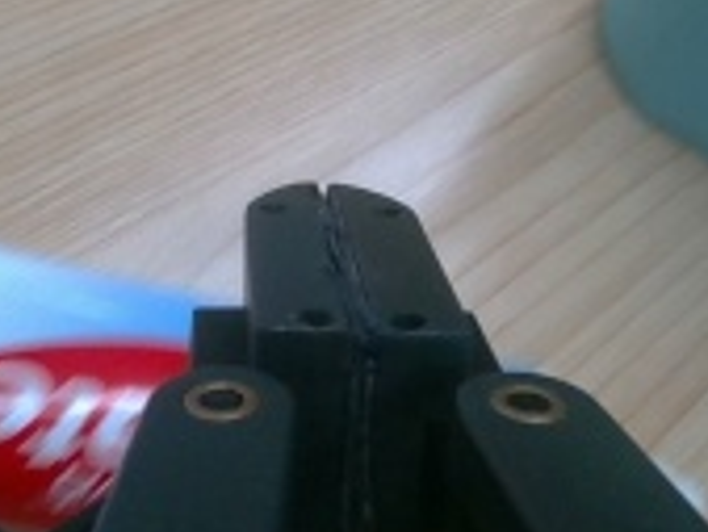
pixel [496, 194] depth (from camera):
18.5 cm
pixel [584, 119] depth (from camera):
19.8 cm
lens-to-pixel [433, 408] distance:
8.9 cm
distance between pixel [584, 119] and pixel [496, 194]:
3.0 cm
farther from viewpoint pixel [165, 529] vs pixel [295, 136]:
pixel [295, 136]
